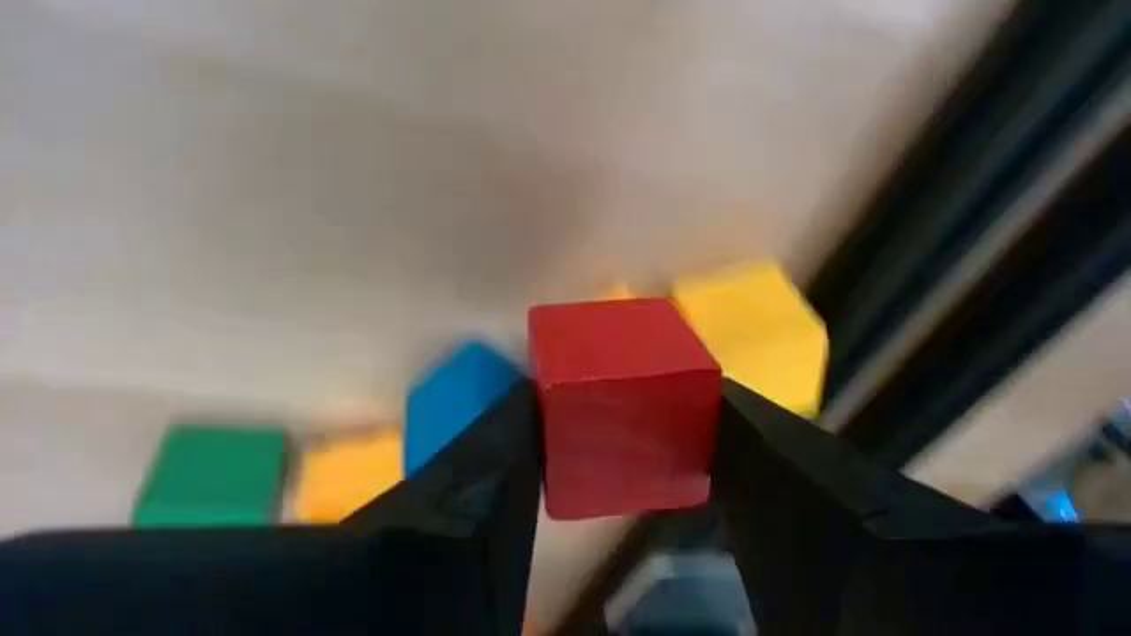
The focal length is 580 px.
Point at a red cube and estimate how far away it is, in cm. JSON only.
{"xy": [622, 405], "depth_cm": 9.3}
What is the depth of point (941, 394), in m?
0.187
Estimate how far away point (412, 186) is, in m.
0.128
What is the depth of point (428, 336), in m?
0.156
